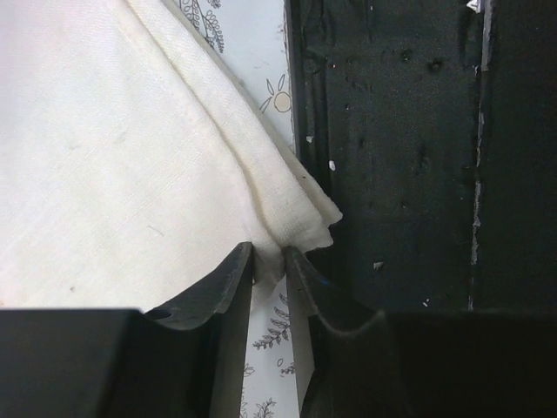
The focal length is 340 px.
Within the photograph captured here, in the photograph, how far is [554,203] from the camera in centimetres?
13.6

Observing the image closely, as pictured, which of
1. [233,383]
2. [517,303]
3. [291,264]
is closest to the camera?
[233,383]

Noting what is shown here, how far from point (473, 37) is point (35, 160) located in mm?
210

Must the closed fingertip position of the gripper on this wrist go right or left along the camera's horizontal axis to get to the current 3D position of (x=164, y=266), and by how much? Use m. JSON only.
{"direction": "left", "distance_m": 0.053}

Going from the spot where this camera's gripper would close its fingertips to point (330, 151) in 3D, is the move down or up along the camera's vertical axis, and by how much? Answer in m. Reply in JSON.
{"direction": "up", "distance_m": 0.045}

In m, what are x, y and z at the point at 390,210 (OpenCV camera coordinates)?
(0.052, -0.001, 0.150)

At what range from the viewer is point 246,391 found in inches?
7.29

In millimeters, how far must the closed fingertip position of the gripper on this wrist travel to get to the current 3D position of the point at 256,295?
27

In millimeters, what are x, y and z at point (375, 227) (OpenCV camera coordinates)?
(47, 7, 153)

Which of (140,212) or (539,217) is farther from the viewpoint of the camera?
(140,212)

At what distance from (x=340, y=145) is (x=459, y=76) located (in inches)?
2.09

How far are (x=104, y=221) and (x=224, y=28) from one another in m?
0.111

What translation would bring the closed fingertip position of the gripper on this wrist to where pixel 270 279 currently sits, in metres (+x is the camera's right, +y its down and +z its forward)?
(0.001, 0.014, 0.010)

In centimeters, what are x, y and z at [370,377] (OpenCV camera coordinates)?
(1.0, 1.6, 3.3)

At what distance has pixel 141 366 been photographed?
0.107 ft

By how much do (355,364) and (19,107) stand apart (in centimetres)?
20.4

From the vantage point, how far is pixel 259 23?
145 mm

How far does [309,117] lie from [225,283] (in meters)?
0.086

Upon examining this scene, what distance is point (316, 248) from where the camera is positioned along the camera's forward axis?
6.28 inches

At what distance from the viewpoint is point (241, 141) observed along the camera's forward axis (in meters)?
0.150

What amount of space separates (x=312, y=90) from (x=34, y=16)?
137 millimetres

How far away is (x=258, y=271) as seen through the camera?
0.518 feet

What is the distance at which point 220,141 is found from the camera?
0.152 metres

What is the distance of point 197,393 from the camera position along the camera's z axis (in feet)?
0.183

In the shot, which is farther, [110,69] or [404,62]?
[110,69]

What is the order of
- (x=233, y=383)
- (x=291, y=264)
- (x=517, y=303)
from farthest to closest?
(x=517, y=303) > (x=291, y=264) > (x=233, y=383)
